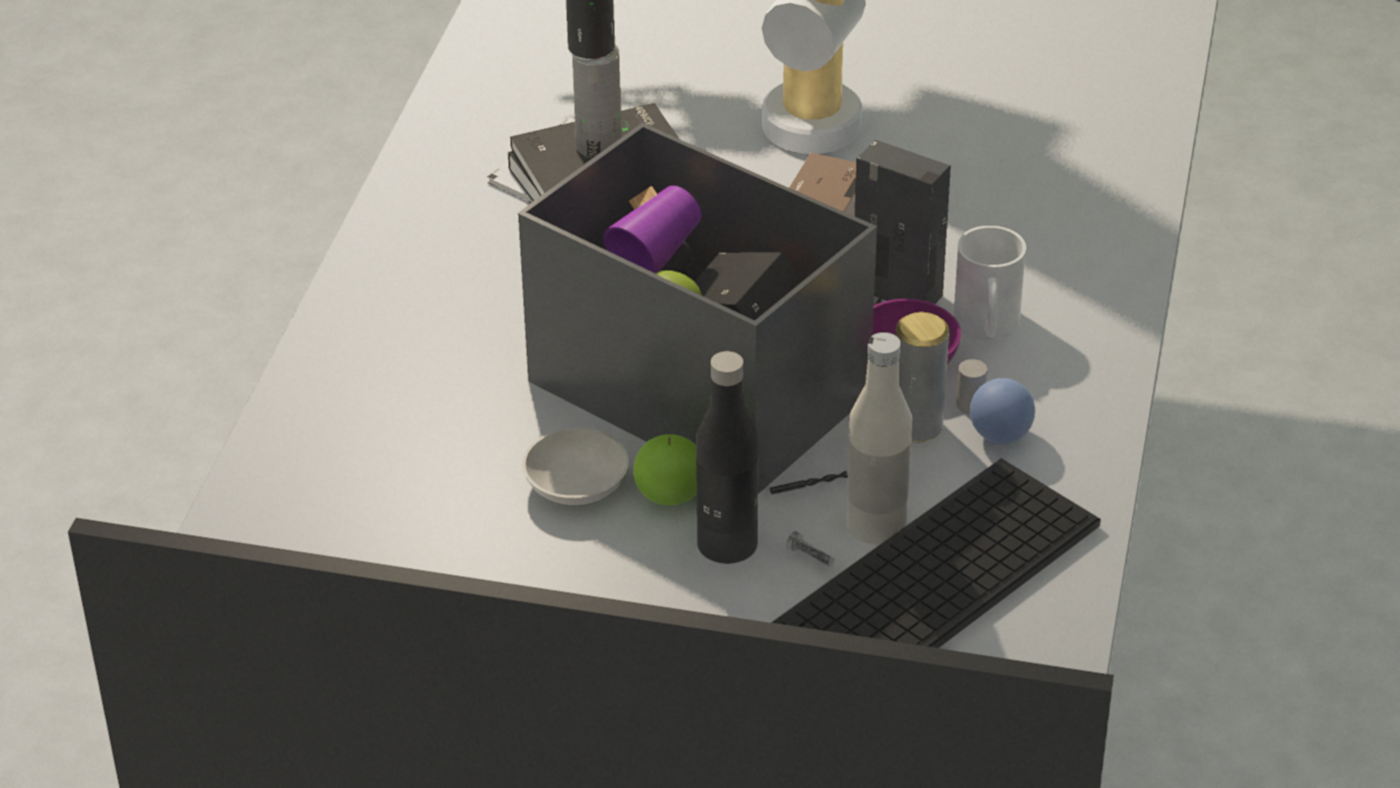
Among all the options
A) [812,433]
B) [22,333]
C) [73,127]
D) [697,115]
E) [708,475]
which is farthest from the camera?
[73,127]

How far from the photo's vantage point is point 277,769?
108.83 inches

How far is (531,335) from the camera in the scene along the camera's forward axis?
2996mm

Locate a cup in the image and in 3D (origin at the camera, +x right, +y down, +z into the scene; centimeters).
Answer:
(654, 229), at (-4.6, -16.5, 289.3)

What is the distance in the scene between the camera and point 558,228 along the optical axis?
288.1cm

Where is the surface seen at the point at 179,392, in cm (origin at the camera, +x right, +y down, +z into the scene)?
(-79.3, -0.2, 439.7)

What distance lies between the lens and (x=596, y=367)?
9.692 feet

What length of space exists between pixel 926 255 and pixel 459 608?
759 mm

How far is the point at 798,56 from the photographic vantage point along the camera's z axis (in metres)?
3.280

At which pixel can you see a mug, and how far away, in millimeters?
(989, 282), 3028 millimeters

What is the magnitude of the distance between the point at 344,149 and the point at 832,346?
2.144 m

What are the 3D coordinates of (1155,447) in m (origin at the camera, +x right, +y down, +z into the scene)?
(0.675, 0.079, 4.282)

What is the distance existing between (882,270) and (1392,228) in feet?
6.006

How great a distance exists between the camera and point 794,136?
10.956 ft

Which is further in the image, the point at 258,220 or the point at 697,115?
the point at 258,220

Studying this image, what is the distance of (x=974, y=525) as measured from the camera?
284.1 cm

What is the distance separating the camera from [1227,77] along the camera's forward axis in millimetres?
5032

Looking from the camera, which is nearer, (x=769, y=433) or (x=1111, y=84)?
(x=769, y=433)

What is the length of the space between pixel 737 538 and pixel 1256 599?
144.0 centimetres
